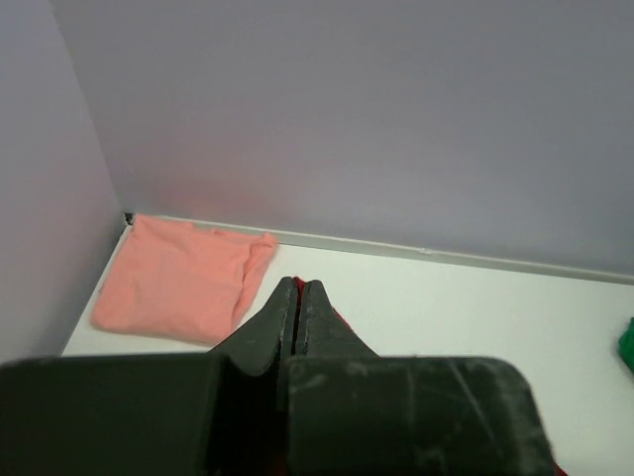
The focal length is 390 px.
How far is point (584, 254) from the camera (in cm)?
80.7
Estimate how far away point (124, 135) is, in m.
0.641
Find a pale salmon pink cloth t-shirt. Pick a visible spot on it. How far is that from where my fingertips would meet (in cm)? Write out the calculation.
Where the fingertips would meet: at (304, 286), depth ≈ 14.9 cm
Pale salmon pink cloth t-shirt: at (183, 282), depth ≈ 63.9 cm
Ahead = object depth - fingertip depth = 63.9 - 14.9 = 49.0 cm
Right of the fingertips ≈ -21.9 cm
Down from the fingertips ≈ 4.7 cm
Total distance = √(ahead² + right² + down²) = √(49.0² + (-21.9)² + 4.7²) = 53.9 cm
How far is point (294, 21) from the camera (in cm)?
49.8
